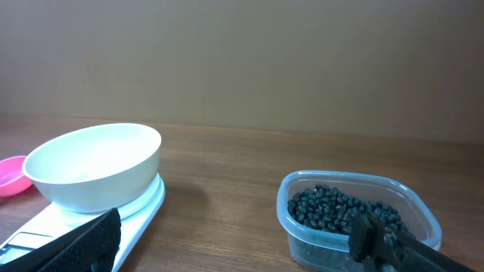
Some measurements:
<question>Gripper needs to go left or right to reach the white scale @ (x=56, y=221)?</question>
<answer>left</answer>
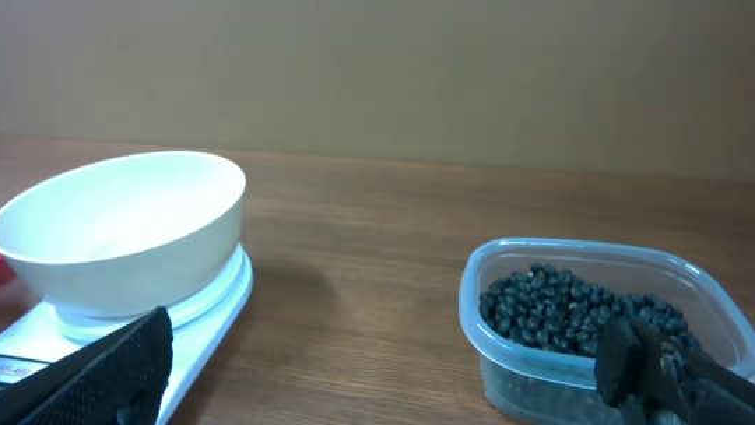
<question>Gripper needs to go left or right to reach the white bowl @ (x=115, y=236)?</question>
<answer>left</answer>
